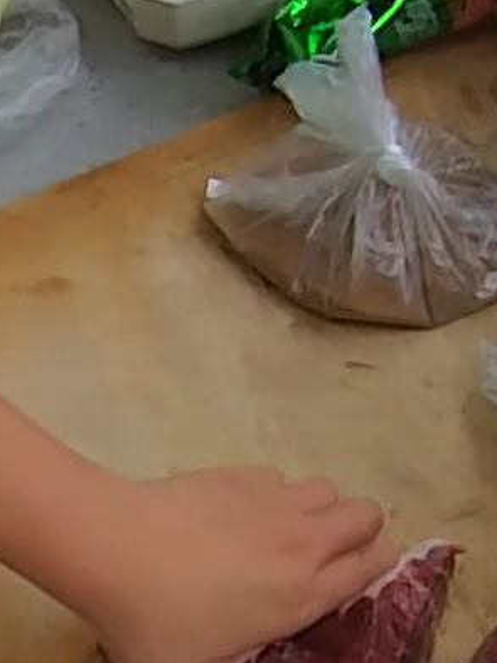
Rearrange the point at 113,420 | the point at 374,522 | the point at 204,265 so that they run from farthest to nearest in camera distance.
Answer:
the point at 204,265 → the point at 113,420 → the point at 374,522

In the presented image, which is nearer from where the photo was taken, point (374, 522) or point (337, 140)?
point (374, 522)

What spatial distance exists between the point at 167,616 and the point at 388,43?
1.284 feet

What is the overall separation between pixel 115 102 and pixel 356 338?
9.47 inches

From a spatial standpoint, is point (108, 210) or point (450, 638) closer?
point (450, 638)

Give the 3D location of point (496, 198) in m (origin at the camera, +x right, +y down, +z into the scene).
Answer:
(0.139, -0.073, 0.600)

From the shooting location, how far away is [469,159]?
0.61 meters

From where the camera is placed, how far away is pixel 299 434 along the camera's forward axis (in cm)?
54.8

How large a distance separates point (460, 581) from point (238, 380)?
15.6 cm

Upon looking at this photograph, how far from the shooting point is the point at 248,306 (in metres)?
0.59

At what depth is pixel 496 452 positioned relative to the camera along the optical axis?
542 millimetres

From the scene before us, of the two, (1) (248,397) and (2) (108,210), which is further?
(2) (108,210)

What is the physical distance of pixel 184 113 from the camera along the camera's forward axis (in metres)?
0.69

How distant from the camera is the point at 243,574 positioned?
1.362ft

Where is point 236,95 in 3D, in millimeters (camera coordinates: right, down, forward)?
(-7, -147, 684)

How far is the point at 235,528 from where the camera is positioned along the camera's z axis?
16.50 inches

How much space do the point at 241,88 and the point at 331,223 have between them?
0.15 metres

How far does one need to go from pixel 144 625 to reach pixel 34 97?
392mm

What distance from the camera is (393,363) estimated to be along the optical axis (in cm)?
56.9

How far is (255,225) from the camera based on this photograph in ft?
1.93

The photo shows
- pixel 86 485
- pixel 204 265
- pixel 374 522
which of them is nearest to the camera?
pixel 86 485

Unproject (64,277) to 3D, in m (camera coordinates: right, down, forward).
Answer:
(-0.103, -0.029, 0.600)

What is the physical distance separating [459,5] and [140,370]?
11.38 inches
